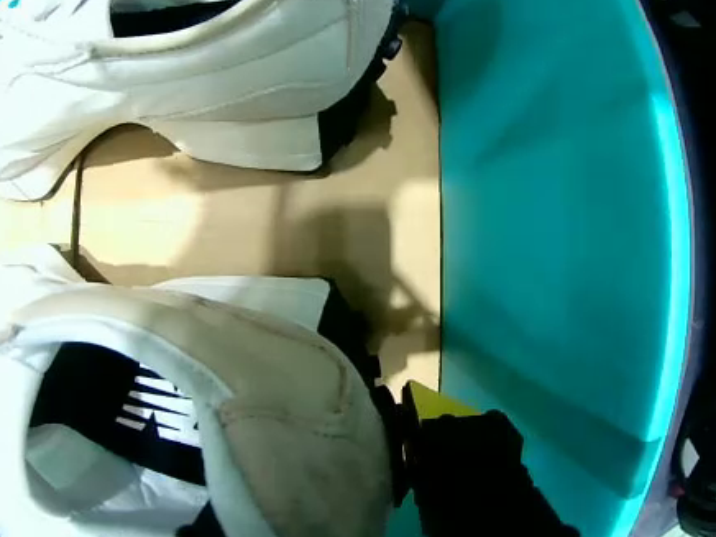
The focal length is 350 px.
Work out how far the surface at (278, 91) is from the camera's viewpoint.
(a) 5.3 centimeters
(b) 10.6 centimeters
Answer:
(b) 10.6 centimeters
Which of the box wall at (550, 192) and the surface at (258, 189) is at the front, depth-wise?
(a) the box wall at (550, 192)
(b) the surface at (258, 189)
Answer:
(a) the box wall at (550, 192)
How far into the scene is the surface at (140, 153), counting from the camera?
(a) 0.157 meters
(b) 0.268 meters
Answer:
(a) 0.157 meters
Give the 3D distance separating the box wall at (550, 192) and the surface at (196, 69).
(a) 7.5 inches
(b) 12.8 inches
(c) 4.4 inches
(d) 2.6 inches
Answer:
(c) 4.4 inches
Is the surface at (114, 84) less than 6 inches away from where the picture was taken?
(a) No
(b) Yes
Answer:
(b) Yes
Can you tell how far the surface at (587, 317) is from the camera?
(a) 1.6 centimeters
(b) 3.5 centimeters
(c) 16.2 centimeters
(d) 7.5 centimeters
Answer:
(d) 7.5 centimeters
